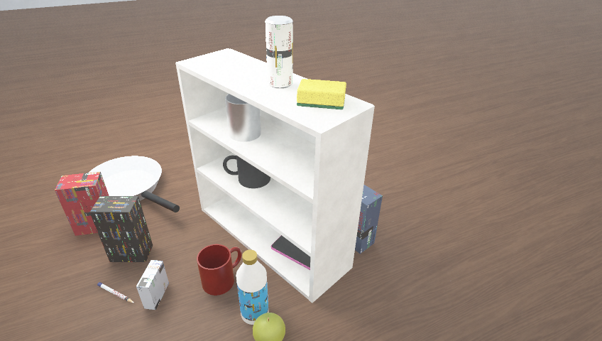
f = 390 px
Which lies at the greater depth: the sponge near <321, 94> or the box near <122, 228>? the box
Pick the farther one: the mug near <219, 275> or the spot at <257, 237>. the spot at <257, 237>
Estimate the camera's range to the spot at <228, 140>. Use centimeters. 92.2 centimeters
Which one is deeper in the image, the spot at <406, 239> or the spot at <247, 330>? the spot at <406, 239>
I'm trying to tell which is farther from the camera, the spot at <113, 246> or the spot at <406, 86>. the spot at <406, 86>
